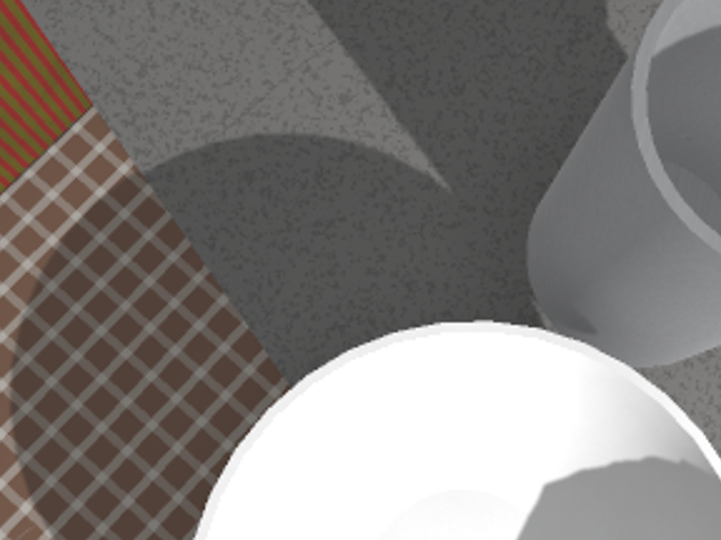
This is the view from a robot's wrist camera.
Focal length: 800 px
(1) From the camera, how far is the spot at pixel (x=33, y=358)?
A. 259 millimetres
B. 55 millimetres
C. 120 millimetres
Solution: A. 259 millimetres
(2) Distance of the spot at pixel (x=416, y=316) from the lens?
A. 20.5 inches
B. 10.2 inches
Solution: B. 10.2 inches
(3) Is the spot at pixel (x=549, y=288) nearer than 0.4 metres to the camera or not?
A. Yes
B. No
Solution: A. Yes
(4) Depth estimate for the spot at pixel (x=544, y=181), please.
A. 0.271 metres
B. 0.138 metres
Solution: A. 0.271 metres
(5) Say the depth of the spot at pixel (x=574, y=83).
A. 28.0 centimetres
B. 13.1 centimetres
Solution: A. 28.0 centimetres
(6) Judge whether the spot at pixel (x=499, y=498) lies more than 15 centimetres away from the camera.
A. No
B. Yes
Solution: B. Yes
